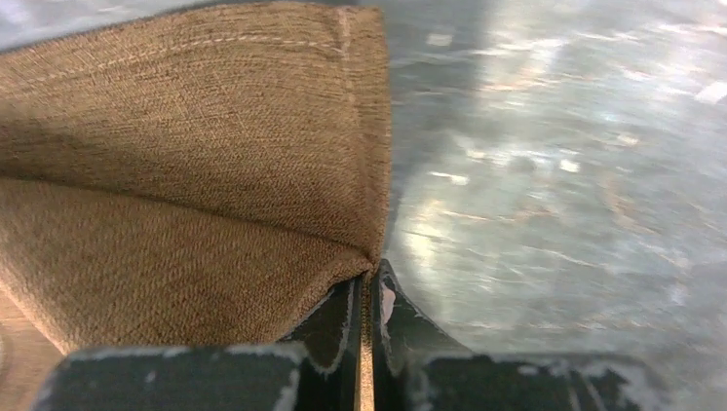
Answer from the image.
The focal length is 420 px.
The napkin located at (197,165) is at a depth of 13 centimetres.
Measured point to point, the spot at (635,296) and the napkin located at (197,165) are 16 centimetres apart.
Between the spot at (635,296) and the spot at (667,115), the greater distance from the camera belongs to the spot at (635,296).
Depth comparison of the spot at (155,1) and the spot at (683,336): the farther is the spot at (683,336).
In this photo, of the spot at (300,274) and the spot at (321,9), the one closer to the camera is the spot at (321,9).
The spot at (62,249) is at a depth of 12 centimetres.
